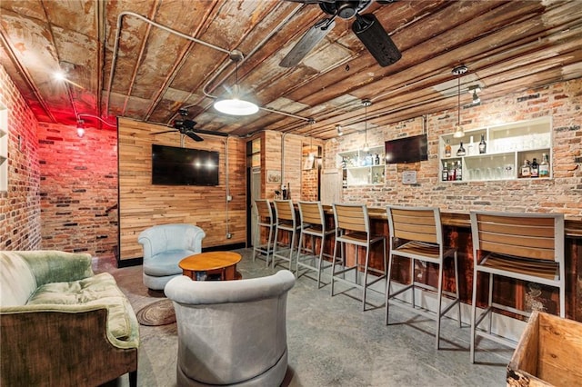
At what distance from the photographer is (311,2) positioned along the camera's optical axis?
1356 millimetres

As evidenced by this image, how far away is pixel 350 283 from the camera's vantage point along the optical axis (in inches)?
108

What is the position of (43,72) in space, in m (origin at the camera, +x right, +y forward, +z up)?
(-2.83, 2.73, 1.39)

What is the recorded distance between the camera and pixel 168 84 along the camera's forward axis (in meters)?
3.04

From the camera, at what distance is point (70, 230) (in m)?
4.81

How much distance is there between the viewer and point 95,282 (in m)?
2.31

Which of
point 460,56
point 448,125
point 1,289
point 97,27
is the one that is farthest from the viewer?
point 448,125

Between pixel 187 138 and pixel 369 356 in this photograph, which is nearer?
pixel 369 356

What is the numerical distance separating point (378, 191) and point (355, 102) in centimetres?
216

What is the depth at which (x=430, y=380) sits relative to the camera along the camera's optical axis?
5.66 ft

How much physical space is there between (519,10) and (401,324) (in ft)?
9.55

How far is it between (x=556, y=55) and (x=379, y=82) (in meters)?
1.74

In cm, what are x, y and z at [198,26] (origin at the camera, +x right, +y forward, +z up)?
(-78, 202, 141)

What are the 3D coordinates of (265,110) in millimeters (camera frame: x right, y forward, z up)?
(-435, 4008, 1395)

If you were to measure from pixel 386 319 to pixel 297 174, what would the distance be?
390 cm

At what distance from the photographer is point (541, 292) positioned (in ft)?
6.49

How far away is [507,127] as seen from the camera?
3611 millimetres

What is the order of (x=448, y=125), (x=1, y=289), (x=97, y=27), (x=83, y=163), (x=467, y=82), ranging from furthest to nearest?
(x=83, y=163) → (x=448, y=125) → (x=467, y=82) → (x=97, y=27) → (x=1, y=289)

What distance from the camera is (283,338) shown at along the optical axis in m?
1.66

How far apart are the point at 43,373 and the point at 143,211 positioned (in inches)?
149

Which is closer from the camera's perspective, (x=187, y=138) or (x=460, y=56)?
(x=460, y=56)

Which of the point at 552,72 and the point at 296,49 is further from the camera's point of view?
the point at 552,72

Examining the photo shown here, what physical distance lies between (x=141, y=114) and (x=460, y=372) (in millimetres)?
5390
